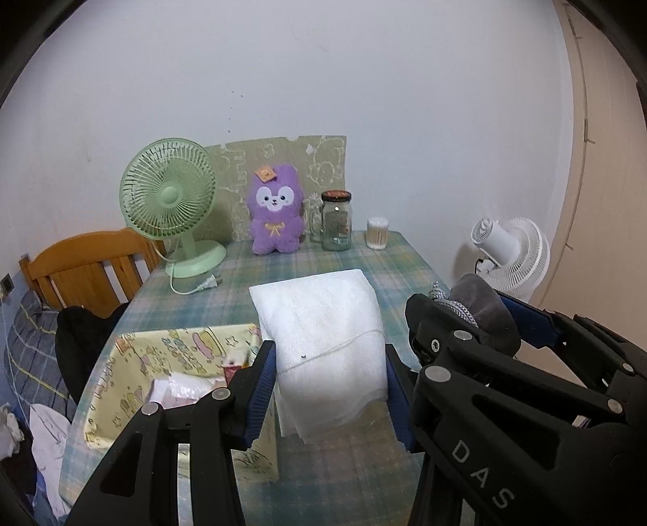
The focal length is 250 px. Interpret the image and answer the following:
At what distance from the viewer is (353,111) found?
0.54 metres

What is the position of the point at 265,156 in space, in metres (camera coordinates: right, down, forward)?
(-0.157, -0.329, 0.575)

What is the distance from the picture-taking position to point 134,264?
650 millimetres

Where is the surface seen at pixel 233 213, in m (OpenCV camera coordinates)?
(-0.261, -0.195, 0.646)

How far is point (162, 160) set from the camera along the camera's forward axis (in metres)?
0.36

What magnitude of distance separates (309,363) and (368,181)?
2.114ft

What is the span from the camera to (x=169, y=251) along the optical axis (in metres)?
0.66

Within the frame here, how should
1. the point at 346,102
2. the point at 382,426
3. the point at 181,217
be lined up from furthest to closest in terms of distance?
the point at 346,102, the point at 181,217, the point at 382,426

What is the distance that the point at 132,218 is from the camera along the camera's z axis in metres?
0.38

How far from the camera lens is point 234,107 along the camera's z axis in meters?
0.48

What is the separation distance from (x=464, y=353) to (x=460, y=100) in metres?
0.83

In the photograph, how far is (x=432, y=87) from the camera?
0.50 metres

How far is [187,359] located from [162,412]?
247 mm

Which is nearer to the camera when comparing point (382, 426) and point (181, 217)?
point (382, 426)

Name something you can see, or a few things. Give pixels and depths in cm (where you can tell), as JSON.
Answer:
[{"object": "green desk fan", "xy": [170, 206], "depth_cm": 40.2}, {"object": "glass jar", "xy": [335, 223]}, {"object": "purple plush toy", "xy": [275, 211], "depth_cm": 56.6}, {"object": "cotton-swab tub", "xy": [377, 232], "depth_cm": 61.1}, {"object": "grey pouch", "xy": [485, 307], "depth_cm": 11.1}, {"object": "folded white foam sheet", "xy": [323, 336], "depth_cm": 11.7}]

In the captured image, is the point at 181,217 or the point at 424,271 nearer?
the point at 181,217

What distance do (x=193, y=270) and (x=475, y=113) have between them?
948 mm

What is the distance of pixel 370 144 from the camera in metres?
0.59
